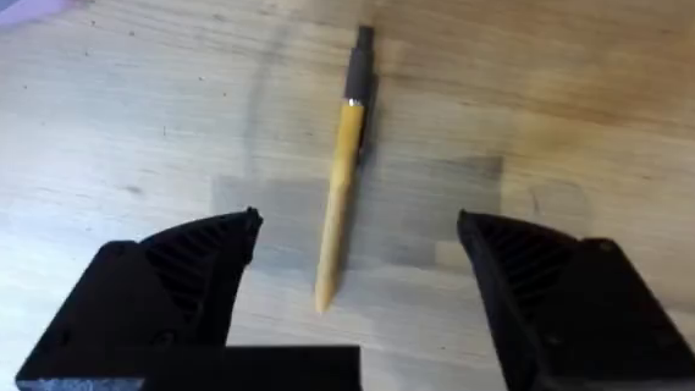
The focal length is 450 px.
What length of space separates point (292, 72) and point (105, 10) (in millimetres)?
90

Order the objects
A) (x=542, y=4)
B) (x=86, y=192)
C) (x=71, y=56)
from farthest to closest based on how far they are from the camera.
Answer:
1. (x=86, y=192)
2. (x=71, y=56)
3. (x=542, y=4)

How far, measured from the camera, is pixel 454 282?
9.45 inches

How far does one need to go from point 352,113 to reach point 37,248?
0.192 meters

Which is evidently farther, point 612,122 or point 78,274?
point 78,274

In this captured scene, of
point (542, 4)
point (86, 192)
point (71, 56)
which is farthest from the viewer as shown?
point (86, 192)

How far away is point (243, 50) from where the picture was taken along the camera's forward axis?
206mm

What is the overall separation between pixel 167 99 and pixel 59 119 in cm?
5.8

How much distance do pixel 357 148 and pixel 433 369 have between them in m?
0.140

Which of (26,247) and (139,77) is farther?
(26,247)

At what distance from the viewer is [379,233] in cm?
23.3

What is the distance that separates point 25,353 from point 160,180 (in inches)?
5.90

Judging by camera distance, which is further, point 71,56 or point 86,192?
point 86,192

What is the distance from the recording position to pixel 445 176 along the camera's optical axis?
220 millimetres

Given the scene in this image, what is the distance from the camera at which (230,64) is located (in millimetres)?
209

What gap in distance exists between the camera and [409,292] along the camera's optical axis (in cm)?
24.4

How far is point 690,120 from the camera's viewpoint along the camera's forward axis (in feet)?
0.664

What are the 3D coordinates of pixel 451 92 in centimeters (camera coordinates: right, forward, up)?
(4.8, 20.6, 4.8)

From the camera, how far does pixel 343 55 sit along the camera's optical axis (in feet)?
0.669

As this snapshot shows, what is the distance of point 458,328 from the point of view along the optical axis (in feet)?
0.819

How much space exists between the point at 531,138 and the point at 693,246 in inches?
4.03

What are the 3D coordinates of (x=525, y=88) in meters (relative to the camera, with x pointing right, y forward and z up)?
(0.082, 0.204, 0.049)

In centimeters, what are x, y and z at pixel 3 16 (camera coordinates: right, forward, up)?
(-15.6, 20.2, 8.1)
